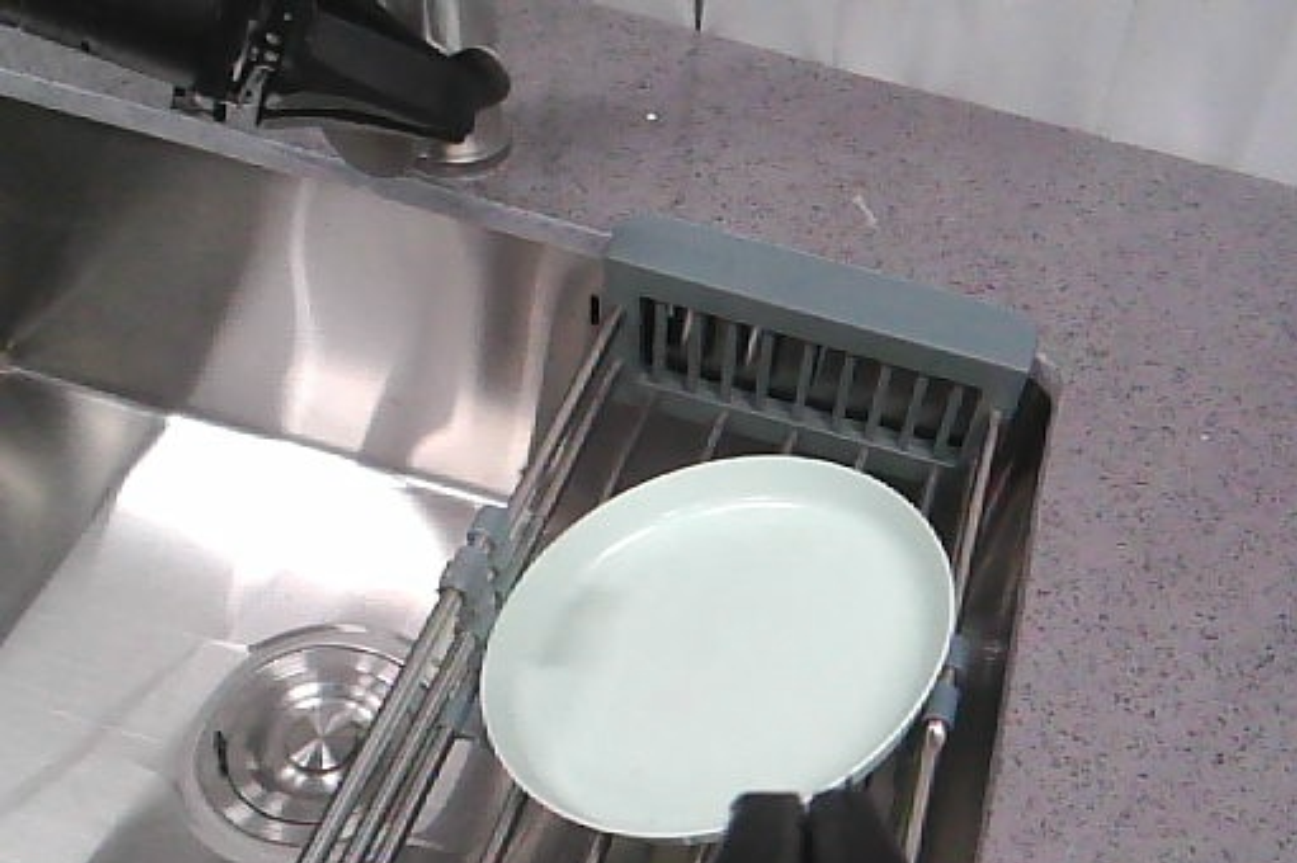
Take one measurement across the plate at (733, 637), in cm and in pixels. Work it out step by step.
True span ≈ 17.9 cm
Opposite edges: (491, 736), (942, 552)
Span in pixels = √((942 - 491)² + (736 - 552)²) = 487 px
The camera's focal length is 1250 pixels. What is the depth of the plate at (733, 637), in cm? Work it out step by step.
Distance from the camera = focal length × true span / span in pixels = 1250 × 17.9 / 487 = 45.9 cm
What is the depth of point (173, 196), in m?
0.60
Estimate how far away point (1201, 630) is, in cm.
46.4
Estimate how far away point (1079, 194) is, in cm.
61.9
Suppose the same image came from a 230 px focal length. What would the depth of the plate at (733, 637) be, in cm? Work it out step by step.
Distance from the camera = focal length × true span / span in pixels = 230 × 17.9 / 487 = 8.5 cm
